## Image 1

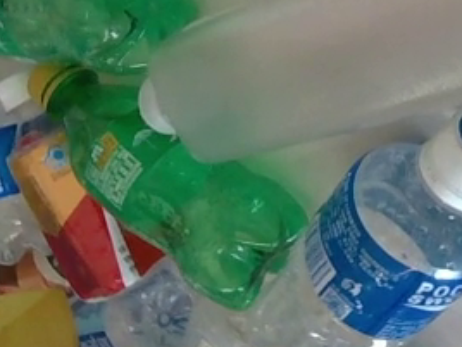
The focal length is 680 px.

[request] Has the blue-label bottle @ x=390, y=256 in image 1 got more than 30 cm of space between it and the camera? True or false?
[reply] False
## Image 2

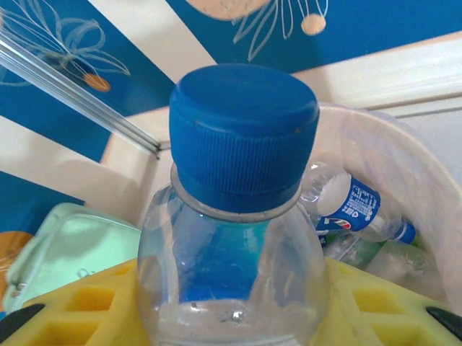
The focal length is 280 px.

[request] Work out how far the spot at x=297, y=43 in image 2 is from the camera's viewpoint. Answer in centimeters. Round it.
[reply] Around 46 cm
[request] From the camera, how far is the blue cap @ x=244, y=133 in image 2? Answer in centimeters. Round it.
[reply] Around 5 cm
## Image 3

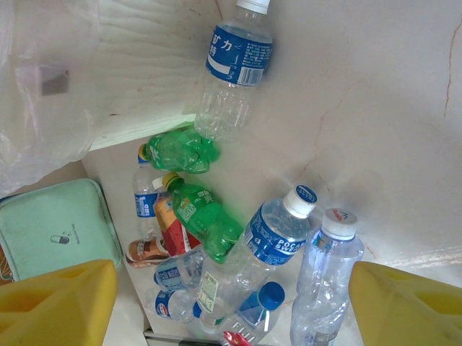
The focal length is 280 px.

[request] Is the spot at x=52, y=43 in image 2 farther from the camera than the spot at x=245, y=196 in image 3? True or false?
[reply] True
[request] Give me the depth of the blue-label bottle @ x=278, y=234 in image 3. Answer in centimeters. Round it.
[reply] Around 29 cm
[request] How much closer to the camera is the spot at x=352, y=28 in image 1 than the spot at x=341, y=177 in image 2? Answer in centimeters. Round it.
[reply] 12 cm
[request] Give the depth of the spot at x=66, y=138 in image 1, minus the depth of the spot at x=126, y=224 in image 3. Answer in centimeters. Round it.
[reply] -33 cm
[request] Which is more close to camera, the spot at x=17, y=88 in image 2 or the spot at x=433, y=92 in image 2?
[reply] The spot at x=433, y=92 in image 2
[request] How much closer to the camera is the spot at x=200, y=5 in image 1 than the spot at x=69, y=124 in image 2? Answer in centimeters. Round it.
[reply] 39 cm
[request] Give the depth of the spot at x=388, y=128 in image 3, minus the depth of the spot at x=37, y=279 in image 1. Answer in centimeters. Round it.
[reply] -23 cm
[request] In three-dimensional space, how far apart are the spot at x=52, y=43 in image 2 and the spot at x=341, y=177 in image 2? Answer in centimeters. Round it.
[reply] Around 61 cm
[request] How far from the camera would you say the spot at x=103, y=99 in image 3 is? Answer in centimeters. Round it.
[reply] Around 25 cm
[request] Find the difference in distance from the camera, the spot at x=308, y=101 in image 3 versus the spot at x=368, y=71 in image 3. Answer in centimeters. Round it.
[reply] Around 5 cm
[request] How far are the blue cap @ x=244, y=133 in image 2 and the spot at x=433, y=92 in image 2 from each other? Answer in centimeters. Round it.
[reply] Around 58 cm
